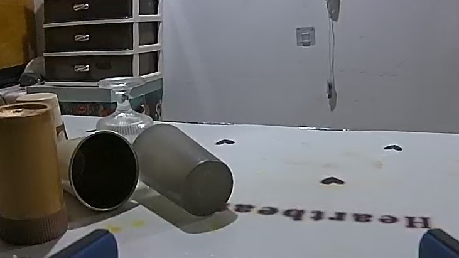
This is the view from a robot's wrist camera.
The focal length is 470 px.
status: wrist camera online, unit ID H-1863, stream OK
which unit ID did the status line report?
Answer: The reported unit ID is H-1863.
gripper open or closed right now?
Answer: Open
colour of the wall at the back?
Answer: White or pale grey
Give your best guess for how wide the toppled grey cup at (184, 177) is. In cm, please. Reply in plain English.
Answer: Around 6.3 cm, I'd say.
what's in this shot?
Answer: A white tabletop with printed hearts and lettering, holding several cups or cylindrical containers, two of them on their sides, with a clear glass item and a set of drawers behind.
